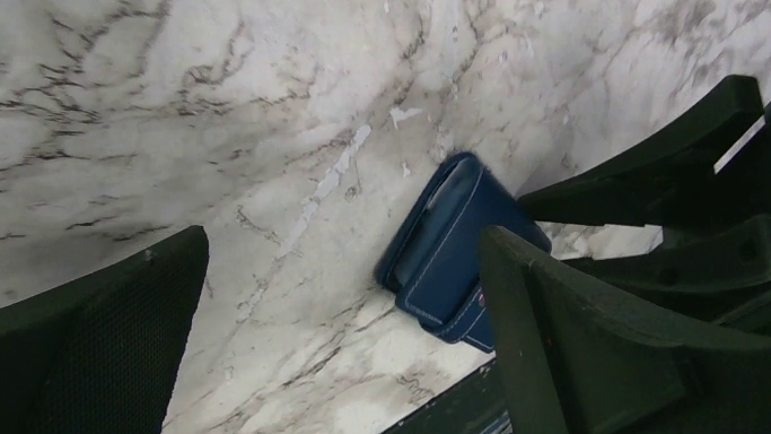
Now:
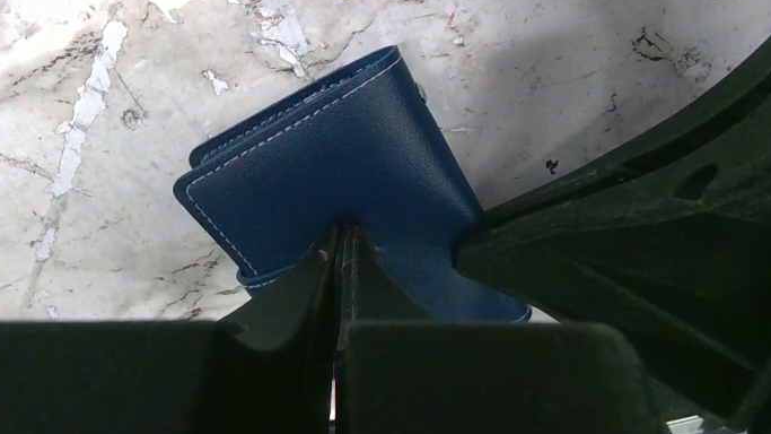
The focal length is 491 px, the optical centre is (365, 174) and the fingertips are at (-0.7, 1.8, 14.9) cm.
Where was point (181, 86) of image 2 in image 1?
[386, 171]
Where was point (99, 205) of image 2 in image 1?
[305, 264]
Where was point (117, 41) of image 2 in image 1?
[363, 138]
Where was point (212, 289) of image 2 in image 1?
[353, 328]
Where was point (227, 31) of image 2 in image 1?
[421, 137]
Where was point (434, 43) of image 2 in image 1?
[501, 153]
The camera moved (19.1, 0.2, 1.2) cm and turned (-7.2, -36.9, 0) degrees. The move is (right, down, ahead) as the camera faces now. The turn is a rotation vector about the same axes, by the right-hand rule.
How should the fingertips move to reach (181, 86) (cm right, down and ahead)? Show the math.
In image 1: (386, 171)
Lens distortion: small
Corrected for the turn = (386, 171) rotated by (7.2, 36.9, 0) degrees = (771, 96)
Shift in x = 771 − 181 = 590 px
Pixels from centre = 771 − 365 = 406 px
Depth = (focal length × move right − pixels from centre × move ahead) / shift = (491 × 19.1 − 406 × 1.2) / 590 = (9378.1 − 487.2) / 590 = 8890.9 / 590 = 15.1 cm
Right of the camera = (x − centre x) × depth / focal length = (181 − 365) × 15.1 / 491 = -5.7 cm
Down from the camera = (y − centre y) × depth / focal length = (86 − 174) × 15.1 / 491 = -2.7 cm
Offset = (right, down, depth) − fingertips = (-5.7, -2.7, 15.1) − (-0.7, 1.8, 14.9) = (-5.0, -4.5, 0.2) cm
Would closing now pinch that exact spot? no
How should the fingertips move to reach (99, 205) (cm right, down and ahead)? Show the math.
In image 1: (305, 264)
Lens distortion: small
Corrected for the turn = (305, 264) rotated by (7.2, 36.9, 0) degrees = (646, 207)
Shift in x = 646 − 99 = 547 px
Pixels from centre = 646 − 365 = 281 px
Depth = (focal length × move right − pixels from centre × move ahead) / shift = (491 × 19.1 − 281 × 1.2) / 547 = (9378.1 − 337.2) / 547 = 9040.9 / 547 = 16.5 cm
Right of the camera = (x − centre x) × depth / focal length = (99 − 365) × 16.5 / 491 = -8.9 cm
Down from the camera = (y − centre y) × depth / focal length = (205 − 174) × 16.5 / 491 = 1.0 cm
Offset = (right, down, depth) − fingertips = (-8.9, 1.0, 16.5) − (-0.7, 1.8, 14.9) = (-8.2, -0.8, 1.6) cm
Would closing now pinch that exact spot? no
